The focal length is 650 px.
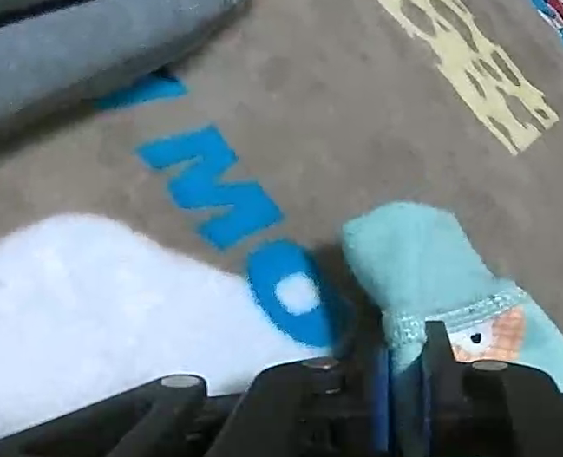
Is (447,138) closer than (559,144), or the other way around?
(447,138)

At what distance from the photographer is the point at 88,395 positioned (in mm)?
116

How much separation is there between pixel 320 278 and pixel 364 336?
1.9 cm

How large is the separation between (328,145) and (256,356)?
9.2 cm

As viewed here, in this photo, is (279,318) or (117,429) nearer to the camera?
(117,429)

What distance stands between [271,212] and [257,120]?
0.115 ft

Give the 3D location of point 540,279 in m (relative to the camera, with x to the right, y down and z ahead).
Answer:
(0.106, 0.022, 0.251)

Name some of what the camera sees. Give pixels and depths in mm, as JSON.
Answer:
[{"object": "grey cartoon-print blanket", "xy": [311, 42], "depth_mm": 252}, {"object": "mint printed garment", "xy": [441, 285], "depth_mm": 156}]

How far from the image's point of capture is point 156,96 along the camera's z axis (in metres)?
0.18

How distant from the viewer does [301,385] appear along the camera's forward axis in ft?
0.33

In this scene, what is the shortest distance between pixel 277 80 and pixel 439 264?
0.10m

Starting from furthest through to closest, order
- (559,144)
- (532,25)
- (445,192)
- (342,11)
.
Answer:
1. (532,25)
2. (559,144)
3. (342,11)
4. (445,192)

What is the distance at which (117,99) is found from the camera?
166mm

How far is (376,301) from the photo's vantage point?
15.3 cm

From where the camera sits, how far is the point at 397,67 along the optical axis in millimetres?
290

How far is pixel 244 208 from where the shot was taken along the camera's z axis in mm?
171

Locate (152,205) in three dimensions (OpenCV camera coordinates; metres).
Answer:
(-0.031, -0.005, 0.152)

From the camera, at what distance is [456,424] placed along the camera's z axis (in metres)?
0.10
